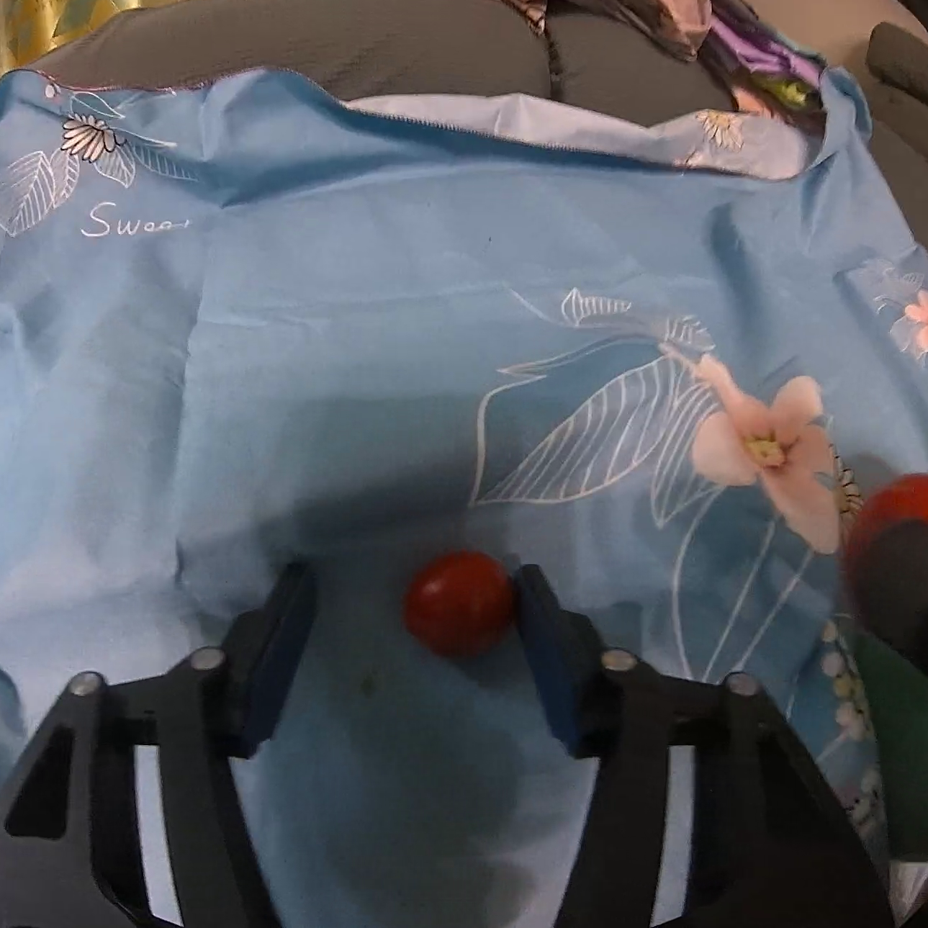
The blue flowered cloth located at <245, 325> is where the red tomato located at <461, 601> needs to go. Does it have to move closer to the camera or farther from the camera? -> Farther
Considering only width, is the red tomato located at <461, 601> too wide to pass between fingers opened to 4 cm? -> No
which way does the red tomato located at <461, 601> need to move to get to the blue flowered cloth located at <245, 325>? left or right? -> Left
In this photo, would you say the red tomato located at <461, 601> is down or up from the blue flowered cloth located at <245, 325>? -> Down
